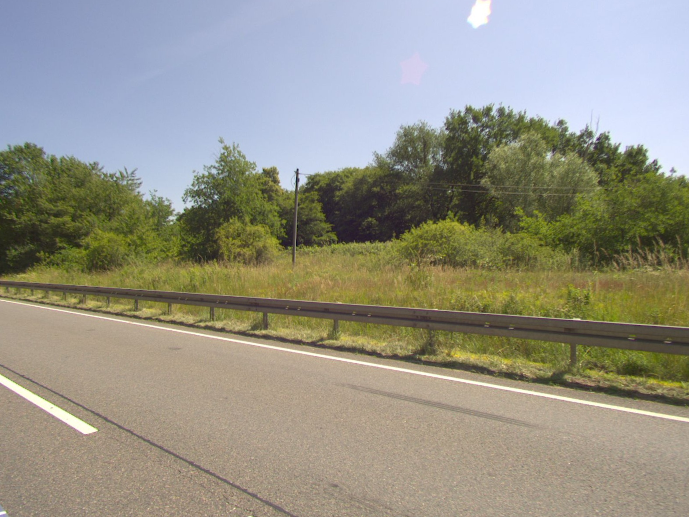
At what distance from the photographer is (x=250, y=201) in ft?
97.5

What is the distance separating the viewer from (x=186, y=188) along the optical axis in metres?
29.6

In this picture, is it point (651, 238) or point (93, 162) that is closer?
point (651, 238)

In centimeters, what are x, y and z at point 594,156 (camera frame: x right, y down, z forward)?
(2489, -991, 4612)

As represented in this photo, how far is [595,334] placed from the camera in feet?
18.3

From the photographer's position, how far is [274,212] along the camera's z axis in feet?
101

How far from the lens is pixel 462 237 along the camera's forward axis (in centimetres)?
2472

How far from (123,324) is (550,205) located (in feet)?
112

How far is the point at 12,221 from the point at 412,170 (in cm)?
3855

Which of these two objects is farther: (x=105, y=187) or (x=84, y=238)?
(x=105, y=187)

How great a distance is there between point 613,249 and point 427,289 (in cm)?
2274

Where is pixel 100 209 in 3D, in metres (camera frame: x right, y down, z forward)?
(-21.24, -4.14, 36.70)

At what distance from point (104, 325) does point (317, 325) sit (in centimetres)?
519

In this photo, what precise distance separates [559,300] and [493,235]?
18.7 m

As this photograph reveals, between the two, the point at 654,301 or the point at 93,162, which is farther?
the point at 93,162

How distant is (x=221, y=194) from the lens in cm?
2918

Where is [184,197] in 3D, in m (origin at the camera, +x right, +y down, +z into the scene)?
(-11.04, -4.04, 29.43)

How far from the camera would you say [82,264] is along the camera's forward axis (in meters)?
25.4

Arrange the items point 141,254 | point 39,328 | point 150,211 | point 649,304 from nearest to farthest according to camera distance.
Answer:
1. point 649,304
2. point 39,328
3. point 141,254
4. point 150,211

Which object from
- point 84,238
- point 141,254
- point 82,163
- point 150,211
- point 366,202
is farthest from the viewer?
point 366,202

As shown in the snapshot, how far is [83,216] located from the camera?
34.3 metres

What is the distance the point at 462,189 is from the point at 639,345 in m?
43.8

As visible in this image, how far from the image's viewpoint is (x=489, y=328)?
6291 mm
